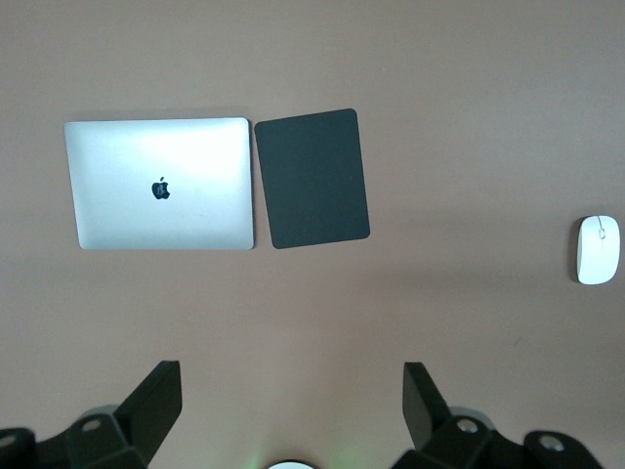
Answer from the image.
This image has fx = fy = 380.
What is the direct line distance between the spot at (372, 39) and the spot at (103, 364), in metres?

about 0.728 metres

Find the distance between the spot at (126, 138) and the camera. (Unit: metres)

about 0.609 metres

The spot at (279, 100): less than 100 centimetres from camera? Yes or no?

yes

